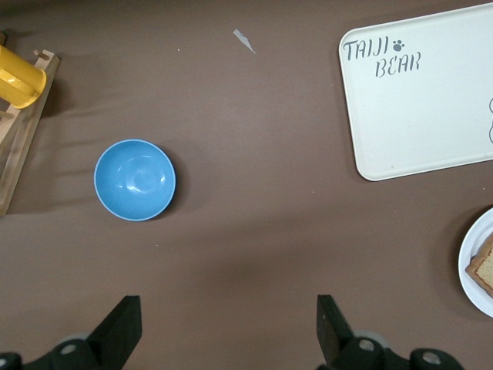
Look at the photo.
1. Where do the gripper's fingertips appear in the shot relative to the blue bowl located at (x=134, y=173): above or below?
Below
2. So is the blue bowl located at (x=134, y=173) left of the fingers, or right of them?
Left
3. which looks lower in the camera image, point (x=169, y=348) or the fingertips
Point (x=169, y=348)
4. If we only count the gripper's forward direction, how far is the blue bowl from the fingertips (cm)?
Approximately 36.3 cm
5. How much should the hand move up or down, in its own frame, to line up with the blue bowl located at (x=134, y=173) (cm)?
5.8 cm up
